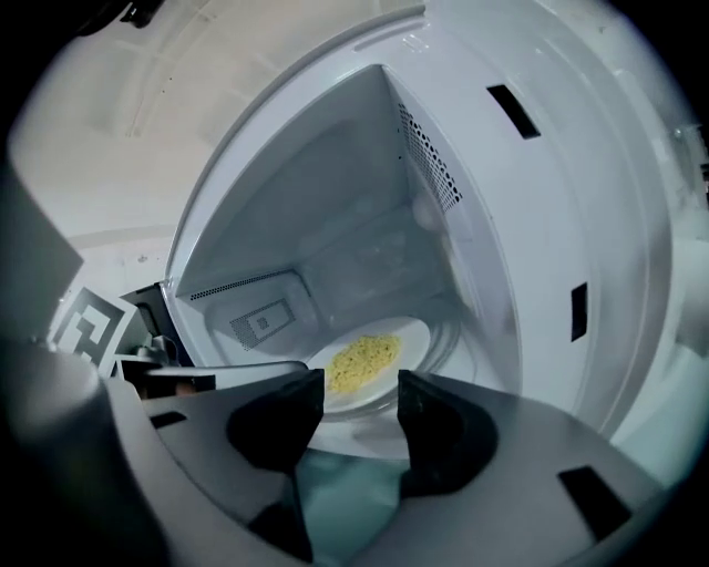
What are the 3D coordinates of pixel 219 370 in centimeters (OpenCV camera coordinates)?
(-8.2, 4.9, 7.8)

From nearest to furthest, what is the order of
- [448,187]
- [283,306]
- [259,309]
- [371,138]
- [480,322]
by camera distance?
[448,187] < [371,138] < [480,322] < [259,309] < [283,306]

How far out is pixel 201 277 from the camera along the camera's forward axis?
0.15 metres

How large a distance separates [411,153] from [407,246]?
0.23 metres

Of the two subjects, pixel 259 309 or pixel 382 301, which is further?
pixel 382 301

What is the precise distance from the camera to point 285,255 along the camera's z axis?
27.3cm

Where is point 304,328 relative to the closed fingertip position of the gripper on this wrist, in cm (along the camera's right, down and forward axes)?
(-11.1, 3.7, 25.1)

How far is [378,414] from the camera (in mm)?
106

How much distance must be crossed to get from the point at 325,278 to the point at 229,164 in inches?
12.81

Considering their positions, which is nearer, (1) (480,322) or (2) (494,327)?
(2) (494,327)

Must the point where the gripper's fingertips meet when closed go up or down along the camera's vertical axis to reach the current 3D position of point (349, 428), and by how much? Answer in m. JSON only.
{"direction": "down", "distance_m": 0.055}

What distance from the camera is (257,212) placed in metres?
0.11

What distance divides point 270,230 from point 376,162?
125 millimetres

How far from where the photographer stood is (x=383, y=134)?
0.08 meters

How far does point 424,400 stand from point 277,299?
13.20 inches

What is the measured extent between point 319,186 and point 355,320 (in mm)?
301

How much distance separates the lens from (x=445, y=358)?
0.13 metres

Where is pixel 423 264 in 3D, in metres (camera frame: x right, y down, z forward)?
(0.127, -0.045, 0.305)

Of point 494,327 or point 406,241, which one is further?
point 406,241

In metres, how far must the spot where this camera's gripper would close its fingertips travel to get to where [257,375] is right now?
0.06

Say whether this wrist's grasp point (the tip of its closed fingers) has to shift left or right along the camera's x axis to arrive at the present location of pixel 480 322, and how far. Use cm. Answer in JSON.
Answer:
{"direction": "right", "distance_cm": 9.8}

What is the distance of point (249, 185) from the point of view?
0.08m

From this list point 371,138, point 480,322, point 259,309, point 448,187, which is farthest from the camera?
point 259,309

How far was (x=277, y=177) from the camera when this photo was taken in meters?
0.09

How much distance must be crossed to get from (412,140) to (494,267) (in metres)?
0.08

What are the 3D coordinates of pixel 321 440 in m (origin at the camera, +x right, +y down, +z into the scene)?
(-0.030, 0.128, 0.110)

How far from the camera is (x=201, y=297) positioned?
178 mm
